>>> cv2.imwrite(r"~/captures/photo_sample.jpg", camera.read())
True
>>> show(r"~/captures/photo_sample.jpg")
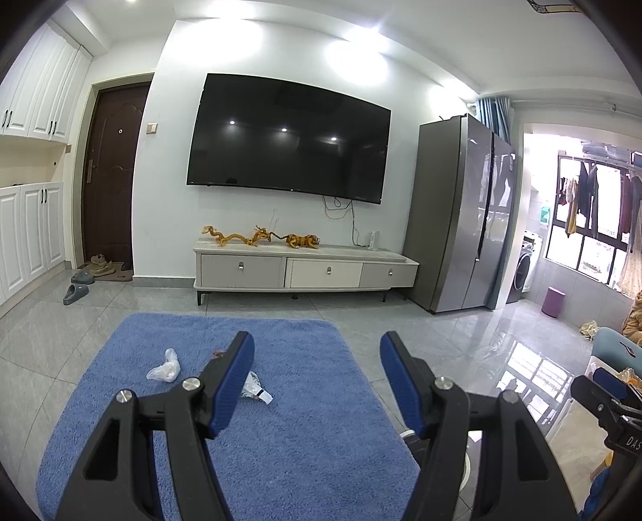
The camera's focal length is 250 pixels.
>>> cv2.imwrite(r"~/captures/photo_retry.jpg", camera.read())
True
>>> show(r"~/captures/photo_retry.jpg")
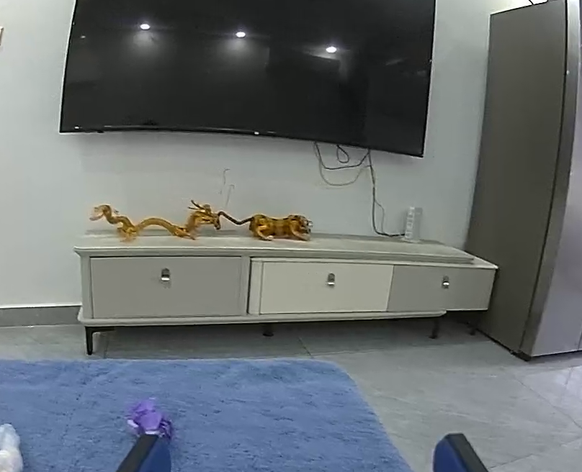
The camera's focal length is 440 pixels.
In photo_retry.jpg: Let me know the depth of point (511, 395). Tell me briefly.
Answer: The camera is separated from point (511, 395) by 1.47 m.
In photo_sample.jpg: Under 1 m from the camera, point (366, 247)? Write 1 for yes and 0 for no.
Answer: 0
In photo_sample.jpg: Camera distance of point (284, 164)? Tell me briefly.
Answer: Point (284, 164) sits 1.70 m from the camera.
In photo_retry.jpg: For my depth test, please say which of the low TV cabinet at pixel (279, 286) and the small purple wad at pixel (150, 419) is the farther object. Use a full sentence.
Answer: Of the low TV cabinet at pixel (279, 286) and the small purple wad at pixel (150, 419), the one with the larger depth is the low TV cabinet.
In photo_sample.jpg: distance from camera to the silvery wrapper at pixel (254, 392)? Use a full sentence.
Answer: The depth of the silvery wrapper at pixel (254, 392) is 0.37 m.
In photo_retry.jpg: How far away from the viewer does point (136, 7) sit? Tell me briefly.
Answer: The depth at point (136, 7) is 1.52 m.
